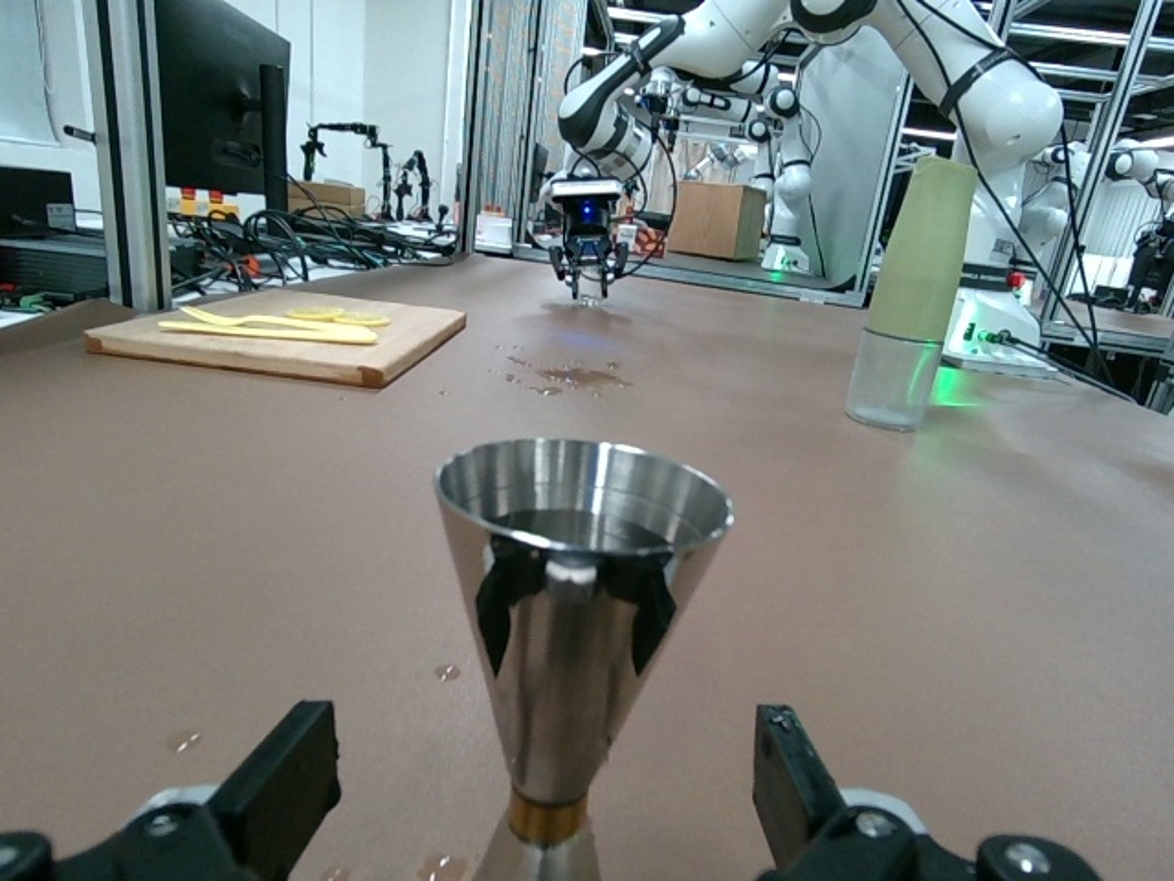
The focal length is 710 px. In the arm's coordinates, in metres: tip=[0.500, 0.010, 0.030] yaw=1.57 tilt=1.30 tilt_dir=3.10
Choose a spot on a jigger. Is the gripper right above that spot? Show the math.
Jigger: at (556, 641)
Spot straight below the gripper: (534, 860)
Error right in the picture ≈ -0.001 m
Error up in the picture ≈ -0.046 m, after correcting for the viewing angle (in raw pixels, the point is above the landing spot)
Picture right, in the arm's axes = (cos(yaw), sin(yaw)) = (cos(1.57), sin(1.57)) = (0.001, 1.000)
Picture up, in the arm's axes = (-sin(yaw), cos(yaw)) = (-1.000, 0.001)
Move = error right × picture right + error up × picture up = -0.001 × (0.001, 1.000) + (-0.046) × (-1.000, 0.001) = (0.046, -0.001) m
Target = tip + move = (0.500, 0.010) + (0.046, -0.001) = (0.546, 0.009) m
Distance to move = √(0.046² + (-0.001)²) = 0.046 m
Lined up (within 0.02 m)? 0.046 ≥ 0.02, so no
